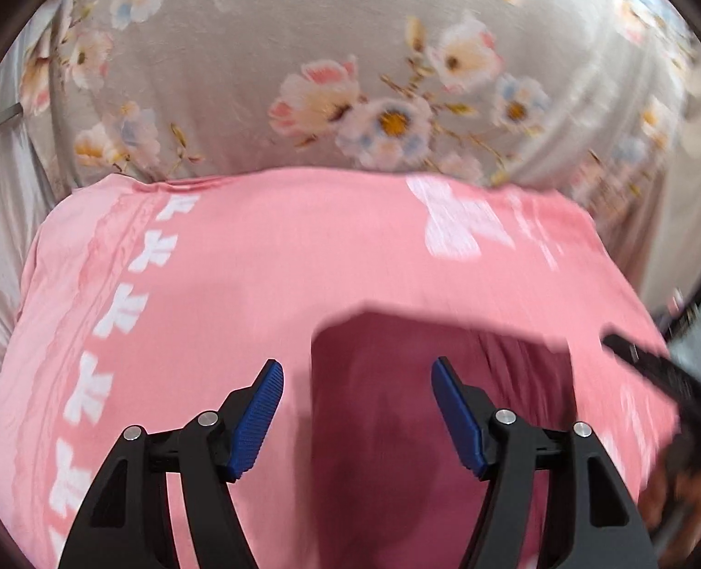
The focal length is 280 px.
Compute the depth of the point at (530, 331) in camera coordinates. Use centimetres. It's 36.8 centimetres away.
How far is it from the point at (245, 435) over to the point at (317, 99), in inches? That's roughly 22.3 inches.
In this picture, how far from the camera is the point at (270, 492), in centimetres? The camera is 21.0 centimetres from the point at (270, 492).
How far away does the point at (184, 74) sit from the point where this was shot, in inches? About 14.1 inches from the camera.
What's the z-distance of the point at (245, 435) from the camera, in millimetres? About 71 millimetres.
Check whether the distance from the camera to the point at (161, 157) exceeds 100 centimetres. No
